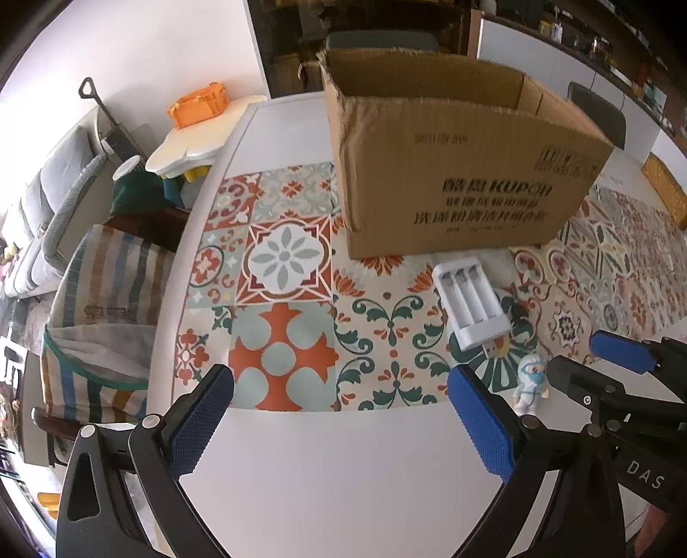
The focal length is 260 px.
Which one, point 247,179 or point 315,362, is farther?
point 247,179

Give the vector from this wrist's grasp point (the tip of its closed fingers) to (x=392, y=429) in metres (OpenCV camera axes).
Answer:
(0.038, 0.065, 0.041)

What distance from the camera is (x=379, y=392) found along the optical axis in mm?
185

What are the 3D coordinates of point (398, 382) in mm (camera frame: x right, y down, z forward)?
(43, 68, 187)

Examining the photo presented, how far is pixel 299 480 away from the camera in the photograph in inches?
6.21

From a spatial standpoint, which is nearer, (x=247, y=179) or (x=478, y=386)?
(x=478, y=386)

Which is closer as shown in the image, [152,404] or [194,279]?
[152,404]

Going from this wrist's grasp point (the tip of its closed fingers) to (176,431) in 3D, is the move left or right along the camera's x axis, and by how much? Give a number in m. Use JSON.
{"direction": "left", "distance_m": 0.050}

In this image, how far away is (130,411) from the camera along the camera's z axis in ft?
0.688

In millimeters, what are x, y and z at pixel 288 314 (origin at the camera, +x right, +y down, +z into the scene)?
(-44, 19, 218)

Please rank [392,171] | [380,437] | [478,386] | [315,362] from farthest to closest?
[315,362]
[380,437]
[392,171]
[478,386]

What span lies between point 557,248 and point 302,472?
342mm

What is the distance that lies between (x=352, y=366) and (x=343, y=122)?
16.4 cm

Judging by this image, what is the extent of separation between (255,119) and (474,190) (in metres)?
0.443

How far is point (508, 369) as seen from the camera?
0.179m

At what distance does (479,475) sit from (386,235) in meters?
0.207

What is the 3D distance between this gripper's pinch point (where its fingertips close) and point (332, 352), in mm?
72

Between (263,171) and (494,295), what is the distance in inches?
12.22

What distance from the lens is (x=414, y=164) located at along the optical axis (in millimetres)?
139

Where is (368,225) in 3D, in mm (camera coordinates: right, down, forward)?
(21, -49, 191)

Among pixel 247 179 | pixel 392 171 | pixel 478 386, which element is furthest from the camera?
pixel 247 179

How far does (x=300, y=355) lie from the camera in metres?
0.202

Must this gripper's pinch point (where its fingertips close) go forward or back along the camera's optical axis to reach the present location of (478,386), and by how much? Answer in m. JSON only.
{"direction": "back", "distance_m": 0.047}

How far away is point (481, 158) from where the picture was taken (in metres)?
0.132

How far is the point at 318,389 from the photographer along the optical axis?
0.622ft

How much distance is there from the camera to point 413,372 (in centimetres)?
19.0

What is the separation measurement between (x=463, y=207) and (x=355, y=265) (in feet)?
0.349
